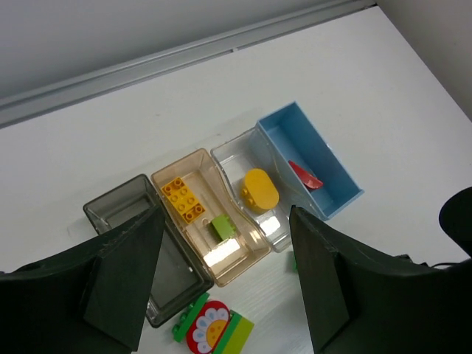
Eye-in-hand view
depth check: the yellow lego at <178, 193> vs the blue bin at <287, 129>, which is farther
the blue bin
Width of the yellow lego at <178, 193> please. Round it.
3 centimetres
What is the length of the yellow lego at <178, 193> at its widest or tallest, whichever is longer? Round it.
6 centimetres
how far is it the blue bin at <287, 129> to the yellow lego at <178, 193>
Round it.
21 centimetres
